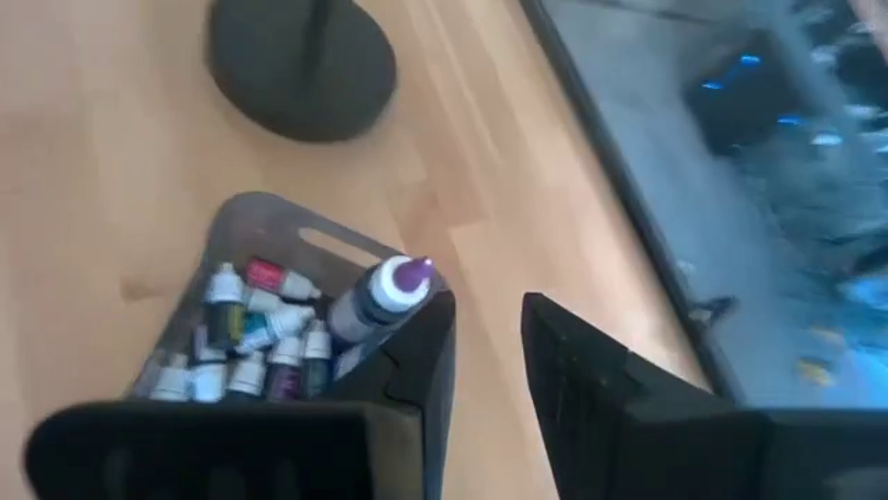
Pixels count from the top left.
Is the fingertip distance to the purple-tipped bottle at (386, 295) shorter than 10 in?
yes
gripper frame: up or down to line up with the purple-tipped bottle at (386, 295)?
down
